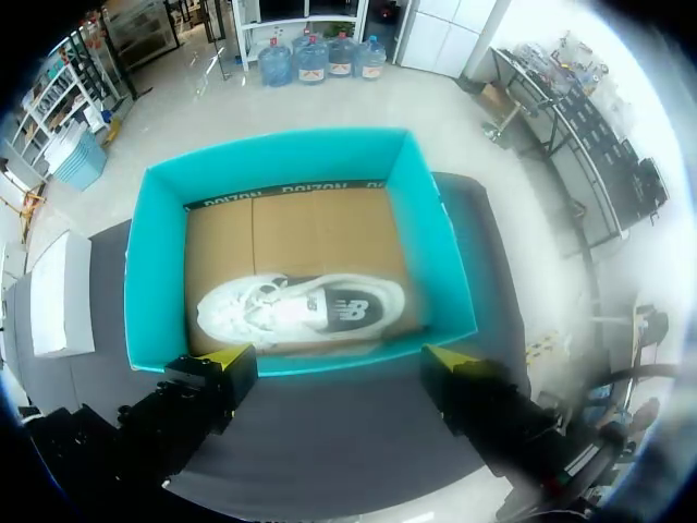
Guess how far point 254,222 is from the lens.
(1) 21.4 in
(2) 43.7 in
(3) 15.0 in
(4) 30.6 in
3
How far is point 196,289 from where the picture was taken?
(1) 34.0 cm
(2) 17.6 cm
1
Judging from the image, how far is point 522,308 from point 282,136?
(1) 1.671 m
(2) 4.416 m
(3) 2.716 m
1
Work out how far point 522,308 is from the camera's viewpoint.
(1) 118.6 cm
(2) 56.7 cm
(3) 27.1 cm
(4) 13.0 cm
1
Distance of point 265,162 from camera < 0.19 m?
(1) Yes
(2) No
2
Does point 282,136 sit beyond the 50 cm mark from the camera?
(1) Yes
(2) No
2
